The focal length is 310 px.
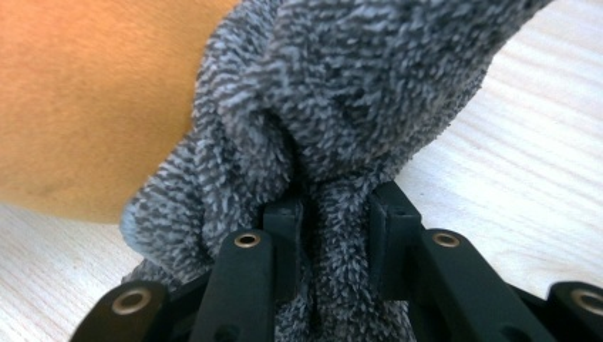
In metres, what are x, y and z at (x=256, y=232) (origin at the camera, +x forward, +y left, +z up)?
(0.072, 0.010, -0.014)

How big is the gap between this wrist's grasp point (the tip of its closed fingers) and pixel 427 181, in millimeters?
50

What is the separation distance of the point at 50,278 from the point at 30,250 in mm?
16

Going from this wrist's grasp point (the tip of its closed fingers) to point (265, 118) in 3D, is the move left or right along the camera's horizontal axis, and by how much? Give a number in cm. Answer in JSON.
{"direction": "left", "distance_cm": 1.7}

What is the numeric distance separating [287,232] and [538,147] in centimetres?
12.9

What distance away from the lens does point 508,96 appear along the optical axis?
0.481 feet

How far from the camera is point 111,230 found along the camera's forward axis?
0.129 meters

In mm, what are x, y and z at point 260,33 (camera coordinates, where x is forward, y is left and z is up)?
(76, 10, 34)

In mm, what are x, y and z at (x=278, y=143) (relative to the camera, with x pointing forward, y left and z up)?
(74, 5, 6)

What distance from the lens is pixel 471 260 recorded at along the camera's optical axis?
6.1 centimetres

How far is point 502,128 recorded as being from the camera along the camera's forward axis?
0.140m

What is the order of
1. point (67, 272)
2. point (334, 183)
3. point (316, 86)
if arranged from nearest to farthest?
point (316, 86)
point (334, 183)
point (67, 272)

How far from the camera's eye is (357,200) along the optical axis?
82 millimetres

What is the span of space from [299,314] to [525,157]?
0.396 feet

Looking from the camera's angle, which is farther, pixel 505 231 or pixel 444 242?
pixel 505 231

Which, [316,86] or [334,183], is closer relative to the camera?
[316,86]

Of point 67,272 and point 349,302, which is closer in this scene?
point 349,302

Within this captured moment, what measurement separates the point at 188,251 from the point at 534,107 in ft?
0.528

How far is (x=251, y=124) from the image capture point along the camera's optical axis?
69 millimetres

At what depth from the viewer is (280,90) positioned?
62mm

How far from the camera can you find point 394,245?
2.86 inches

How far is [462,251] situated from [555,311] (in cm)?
1.7

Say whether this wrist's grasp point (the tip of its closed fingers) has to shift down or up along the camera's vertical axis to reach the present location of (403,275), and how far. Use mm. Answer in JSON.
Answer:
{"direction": "down", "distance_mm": 19}

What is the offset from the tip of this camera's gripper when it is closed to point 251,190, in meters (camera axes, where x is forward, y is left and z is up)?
(-0.032, 0.022, 0.001)

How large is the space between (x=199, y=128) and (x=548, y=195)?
0.141 meters

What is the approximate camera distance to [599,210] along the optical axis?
127 mm

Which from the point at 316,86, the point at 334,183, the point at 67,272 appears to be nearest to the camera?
the point at 316,86
